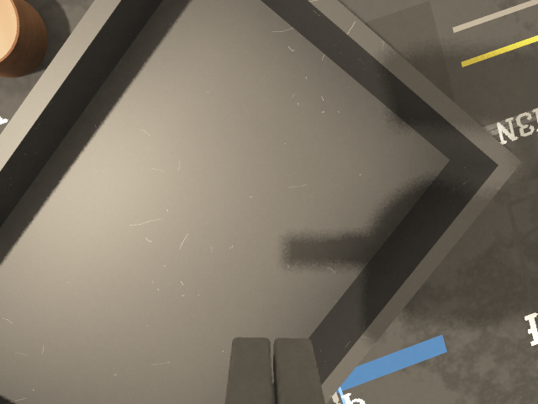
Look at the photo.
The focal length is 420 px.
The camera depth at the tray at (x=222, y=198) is 217 mm.
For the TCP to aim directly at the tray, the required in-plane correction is 22 mm to the left and 24 mm up.
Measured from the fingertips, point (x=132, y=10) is 146 mm away.
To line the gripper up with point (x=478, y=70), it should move 112 mm to the right and 88 mm up.
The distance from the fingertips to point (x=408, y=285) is 92 mm.
